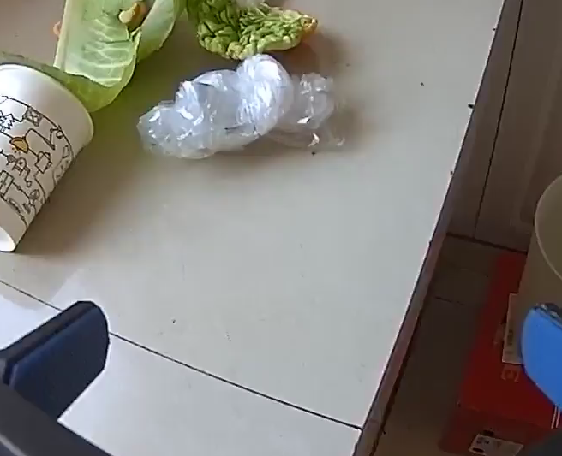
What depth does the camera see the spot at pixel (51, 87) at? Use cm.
32.1 centimeters.
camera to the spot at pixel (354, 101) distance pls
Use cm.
38.2 centimeters.
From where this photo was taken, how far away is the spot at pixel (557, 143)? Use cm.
93.3 centimeters.
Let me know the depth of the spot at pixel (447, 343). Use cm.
116.5 centimeters.
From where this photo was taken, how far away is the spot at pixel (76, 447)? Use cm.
7.4 centimeters.
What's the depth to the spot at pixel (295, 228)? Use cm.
32.6 centimeters.
